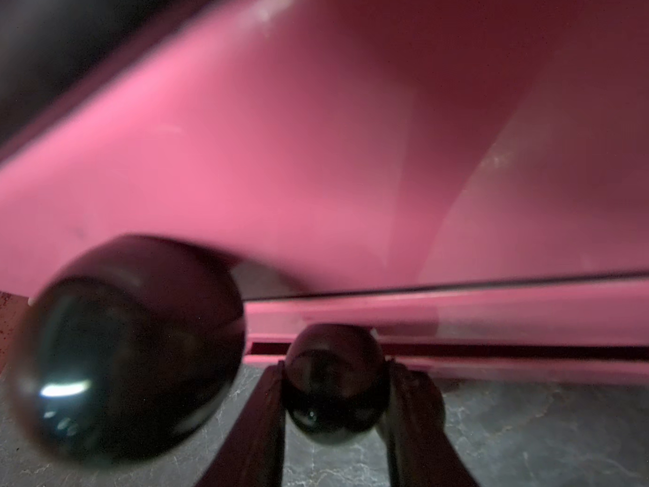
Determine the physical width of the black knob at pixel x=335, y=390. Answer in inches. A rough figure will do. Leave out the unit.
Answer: 1
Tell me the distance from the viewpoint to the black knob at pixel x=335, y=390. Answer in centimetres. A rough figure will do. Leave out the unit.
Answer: 8
